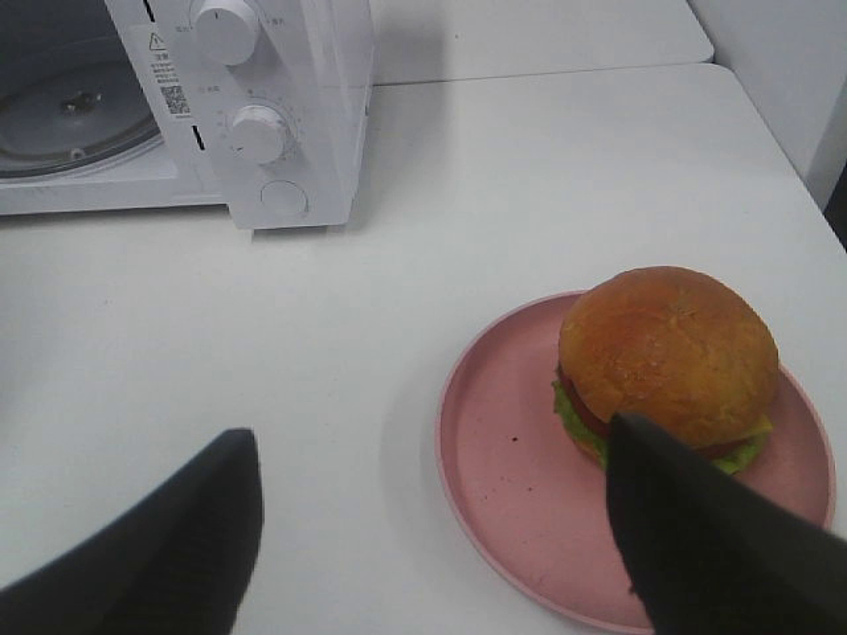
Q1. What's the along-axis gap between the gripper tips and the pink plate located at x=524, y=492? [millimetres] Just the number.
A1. 205

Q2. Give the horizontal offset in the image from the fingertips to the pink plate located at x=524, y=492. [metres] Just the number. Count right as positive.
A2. +0.061

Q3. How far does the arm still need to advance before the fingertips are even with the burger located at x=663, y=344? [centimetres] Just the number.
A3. 18.4

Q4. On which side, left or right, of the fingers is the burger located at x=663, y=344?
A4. right

